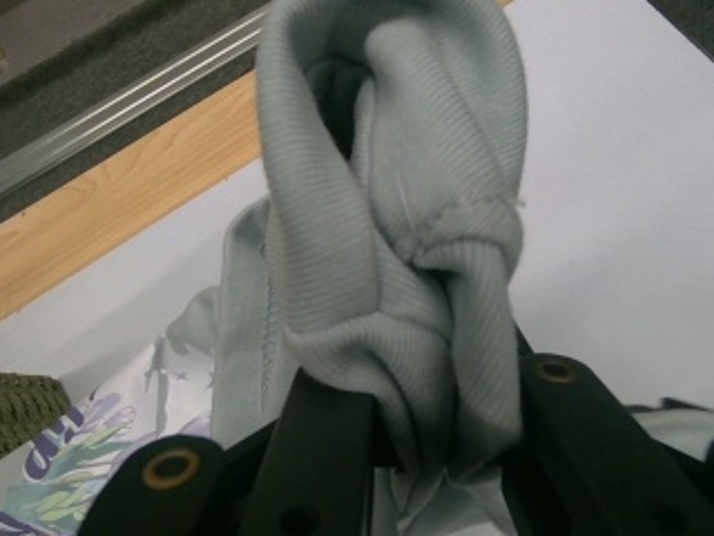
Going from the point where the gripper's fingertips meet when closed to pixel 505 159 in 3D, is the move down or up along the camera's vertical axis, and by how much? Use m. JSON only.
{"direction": "up", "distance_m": 0.023}

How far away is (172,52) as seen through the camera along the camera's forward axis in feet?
4.042

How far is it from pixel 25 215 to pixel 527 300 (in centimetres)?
44.6

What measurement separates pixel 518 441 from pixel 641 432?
16 millimetres

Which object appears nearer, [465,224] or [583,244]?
[465,224]

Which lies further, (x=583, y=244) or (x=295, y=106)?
(x=583, y=244)

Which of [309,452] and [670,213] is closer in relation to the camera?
[309,452]

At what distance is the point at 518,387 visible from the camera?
7.1 centimetres

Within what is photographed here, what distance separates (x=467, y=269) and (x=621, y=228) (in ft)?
1.200

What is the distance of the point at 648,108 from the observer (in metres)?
0.406

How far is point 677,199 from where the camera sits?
0.380 metres

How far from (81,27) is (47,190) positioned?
472 mm

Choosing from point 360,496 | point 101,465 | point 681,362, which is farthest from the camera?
point 681,362

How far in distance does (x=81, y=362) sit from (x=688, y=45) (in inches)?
22.85

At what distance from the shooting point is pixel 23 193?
3.800 feet

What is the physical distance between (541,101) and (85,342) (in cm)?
42.8

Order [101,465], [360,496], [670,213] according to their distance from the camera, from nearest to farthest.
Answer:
[360,496]
[101,465]
[670,213]

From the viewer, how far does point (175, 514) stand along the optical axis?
0.054 m

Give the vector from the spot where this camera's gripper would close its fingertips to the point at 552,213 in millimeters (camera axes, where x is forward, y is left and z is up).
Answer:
(272, -145, 50)

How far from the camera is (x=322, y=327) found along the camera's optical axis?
72 millimetres

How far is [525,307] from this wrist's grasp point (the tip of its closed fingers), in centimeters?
27.9

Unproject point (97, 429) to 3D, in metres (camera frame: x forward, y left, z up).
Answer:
(0.241, 0.130, -0.081)

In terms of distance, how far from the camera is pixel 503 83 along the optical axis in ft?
0.236

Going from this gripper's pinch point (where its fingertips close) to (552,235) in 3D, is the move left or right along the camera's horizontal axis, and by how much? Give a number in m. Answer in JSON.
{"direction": "right", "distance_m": 0.142}

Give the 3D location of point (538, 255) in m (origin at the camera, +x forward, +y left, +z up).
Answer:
(0.375, -0.142, 0.010)

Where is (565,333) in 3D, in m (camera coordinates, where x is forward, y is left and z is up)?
(0.357, -0.155, -0.049)

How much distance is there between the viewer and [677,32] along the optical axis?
1.399 ft
